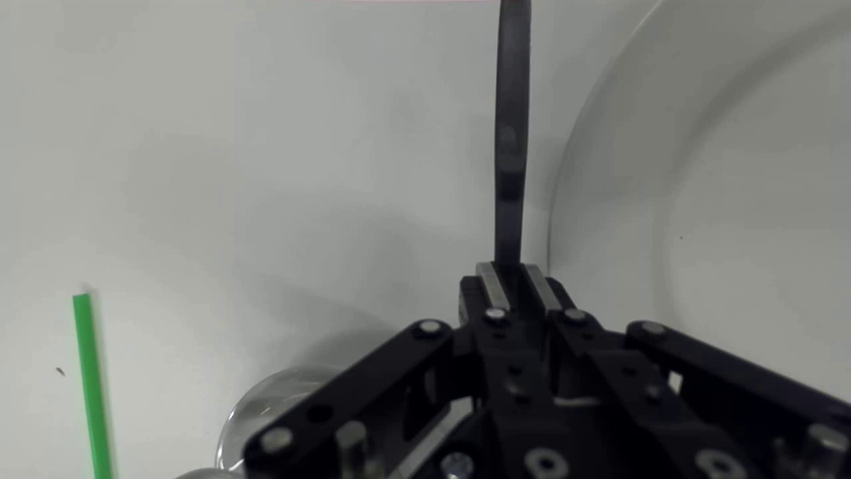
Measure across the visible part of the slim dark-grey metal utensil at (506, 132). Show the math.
Actual size ~ 1.1 cm
Edges: (494, 132), (528, 133)
Size in pixels = sqrt((528 - 494)**2 + (133 - 132)**2) = 34 px
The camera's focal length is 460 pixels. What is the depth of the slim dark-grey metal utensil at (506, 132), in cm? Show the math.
Distance from the camera = focal length * actual size / size in pixels = 460 * 1.1 / 34 = 14.9 cm
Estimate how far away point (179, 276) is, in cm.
26.1
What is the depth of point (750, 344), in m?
0.181
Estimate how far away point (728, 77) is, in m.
0.169
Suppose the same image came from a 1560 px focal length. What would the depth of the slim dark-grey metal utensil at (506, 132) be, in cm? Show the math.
Distance from the camera = focal length * actual size / size in pixels = 1560 * 1.1 / 34 = 50.5 cm
